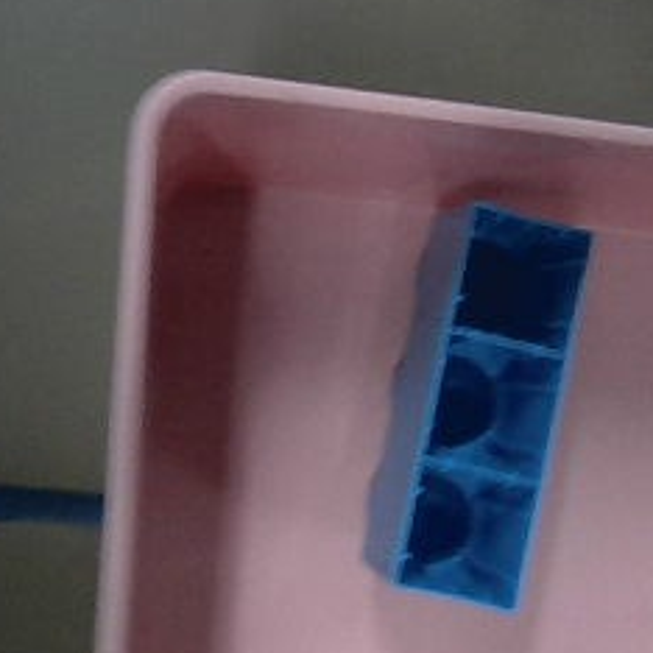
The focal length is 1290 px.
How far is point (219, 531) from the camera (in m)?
0.357
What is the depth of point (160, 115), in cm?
25.4
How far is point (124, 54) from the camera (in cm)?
35.8
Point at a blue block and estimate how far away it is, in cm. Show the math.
Position in the image: (500, 286)
Edge pixels: (436, 593), (516, 216)
Apparent span = √((516 - 436)² + (593 - 216)²) = 385 px
True span ≈ 9.4 cm
Depth = focal length × true span / apparent span = 1290 × 9.4 / 385 = 31.5 cm
